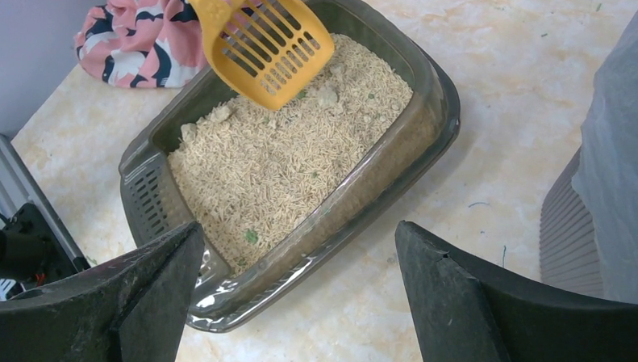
[INFO] closer one (the yellow slotted scoop seen at (264, 44), the litter seen at (284, 161)): the yellow slotted scoop
[INFO] camera range to the spot at pixel (373, 42): 40.0 centimeters
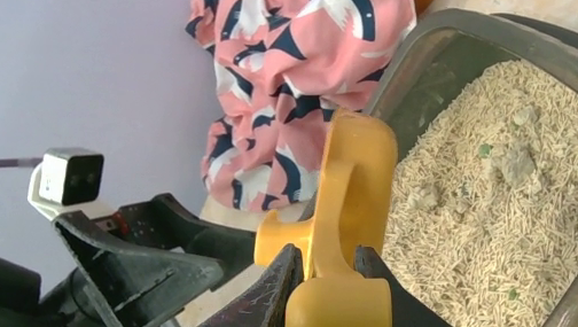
[INFO] closer one (the spot at pixel (233, 161), the spot at pixel (221, 243)): the spot at pixel (221, 243)
[INFO] camera range to the spot at pixel (147, 143): 77.0 centimeters
